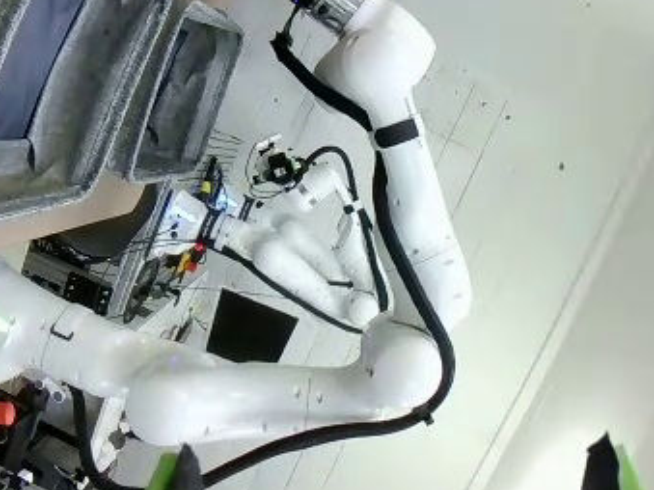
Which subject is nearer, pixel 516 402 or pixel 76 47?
pixel 76 47

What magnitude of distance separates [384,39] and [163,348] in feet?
1.714

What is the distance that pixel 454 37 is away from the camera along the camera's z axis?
147.96 inches

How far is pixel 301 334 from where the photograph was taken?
3780 mm

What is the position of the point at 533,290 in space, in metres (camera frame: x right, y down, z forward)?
(1.173, 0.252, 3.861)

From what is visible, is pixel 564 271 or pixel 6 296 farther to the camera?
pixel 564 271

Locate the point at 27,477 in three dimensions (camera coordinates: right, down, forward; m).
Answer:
(-0.562, 0.426, 1.176)

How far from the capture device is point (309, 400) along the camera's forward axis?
0.868m

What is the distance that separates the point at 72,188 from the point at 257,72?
10.812 ft

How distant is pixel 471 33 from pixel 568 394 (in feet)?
6.682

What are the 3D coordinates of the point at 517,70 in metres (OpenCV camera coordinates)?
(1.064, -0.990, 3.758)

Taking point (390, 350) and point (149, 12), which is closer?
point (149, 12)

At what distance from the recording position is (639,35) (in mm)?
3528

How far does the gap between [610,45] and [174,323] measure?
2864 millimetres

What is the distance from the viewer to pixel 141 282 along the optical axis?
2196mm

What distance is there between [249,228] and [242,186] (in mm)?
484

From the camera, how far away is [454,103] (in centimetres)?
379.4

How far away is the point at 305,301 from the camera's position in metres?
2.193

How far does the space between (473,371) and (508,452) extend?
0.516 metres

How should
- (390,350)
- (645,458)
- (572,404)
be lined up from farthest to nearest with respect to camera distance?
1. (572,404)
2. (645,458)
3. (390,350)

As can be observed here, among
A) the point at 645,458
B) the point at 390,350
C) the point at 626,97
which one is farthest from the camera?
the point at 626,97

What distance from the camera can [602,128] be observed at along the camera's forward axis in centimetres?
376.1

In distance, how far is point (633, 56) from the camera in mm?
3706
